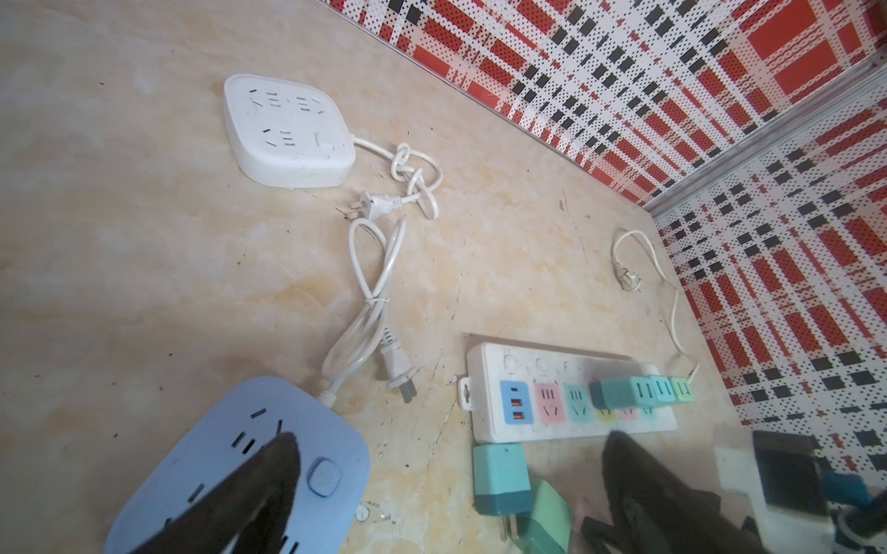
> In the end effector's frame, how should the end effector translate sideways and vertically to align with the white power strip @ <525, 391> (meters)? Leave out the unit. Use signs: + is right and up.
(0.070, -0.131)
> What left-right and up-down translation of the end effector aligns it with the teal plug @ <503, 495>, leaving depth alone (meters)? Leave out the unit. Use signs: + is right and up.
(0.042, -0.159)
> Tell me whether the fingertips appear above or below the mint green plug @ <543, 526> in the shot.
above
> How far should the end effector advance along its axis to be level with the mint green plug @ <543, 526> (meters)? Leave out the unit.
0.070
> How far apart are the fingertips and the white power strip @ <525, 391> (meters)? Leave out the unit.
0.210
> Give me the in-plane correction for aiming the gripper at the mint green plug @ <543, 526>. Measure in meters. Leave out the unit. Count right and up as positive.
(0.074, -0.184)
